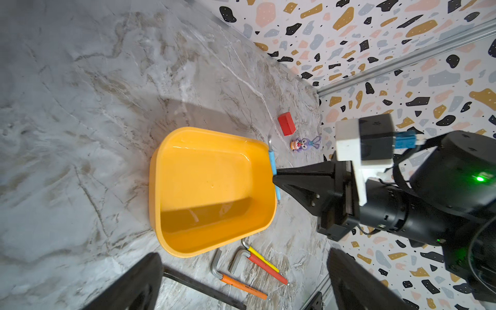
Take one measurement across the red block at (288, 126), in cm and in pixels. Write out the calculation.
Real size ≈ 6.1 cm
Edge pixels: (283, 113), (291, 134)
Size in pixels = √((291 − 283)² + (134 − 113)²) = 22 px
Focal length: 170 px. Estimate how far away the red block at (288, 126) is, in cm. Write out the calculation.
Distance = focal length × real size / size in pixels = 170 × 6.1 / 22 = 47.1 cm
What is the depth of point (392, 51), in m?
0.573
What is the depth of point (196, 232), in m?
0.295
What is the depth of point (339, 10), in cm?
41.4
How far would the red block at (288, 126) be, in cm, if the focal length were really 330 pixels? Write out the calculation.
Distance = focal length × real size / size in pixels = 330 × 6.1 / 22 = 91.5 cm
